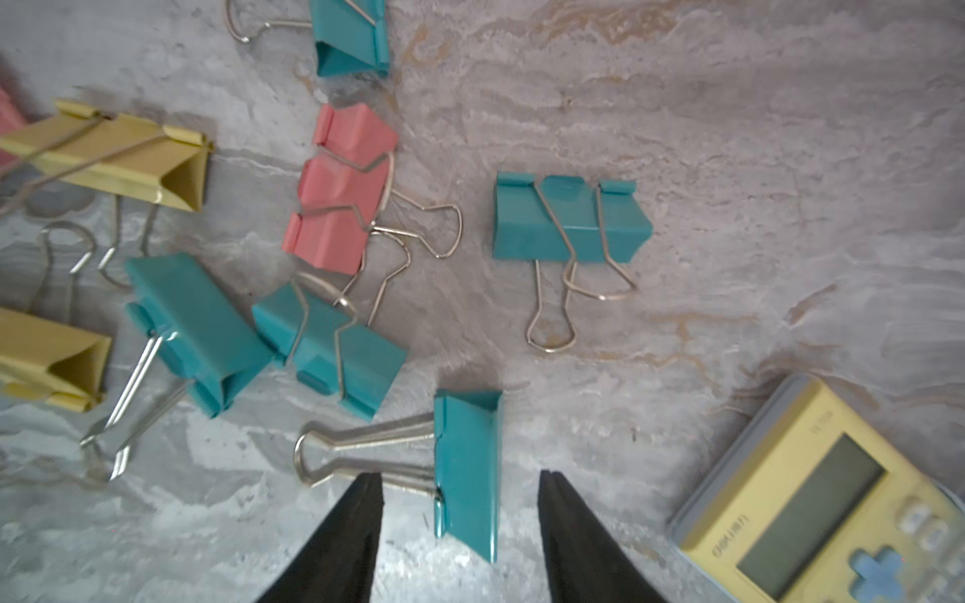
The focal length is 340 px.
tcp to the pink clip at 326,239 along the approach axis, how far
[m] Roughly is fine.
0.05
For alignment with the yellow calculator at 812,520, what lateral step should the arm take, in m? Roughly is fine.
right by 0.13
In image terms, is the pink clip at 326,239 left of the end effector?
Yes
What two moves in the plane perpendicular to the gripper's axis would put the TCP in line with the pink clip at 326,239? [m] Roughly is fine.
left by 0.05, then up by 0.05
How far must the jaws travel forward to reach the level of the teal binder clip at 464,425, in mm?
25
